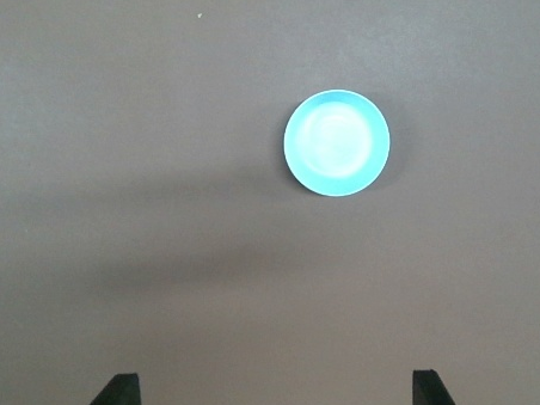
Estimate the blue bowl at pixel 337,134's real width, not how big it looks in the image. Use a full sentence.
The blue bowl at pixel 337,134 has a width of 0.121 metres.
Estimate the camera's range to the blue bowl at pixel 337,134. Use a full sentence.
Seen from the camera, the blue bowl at pixel 337,134 lies at a depth of 0.551 metres.
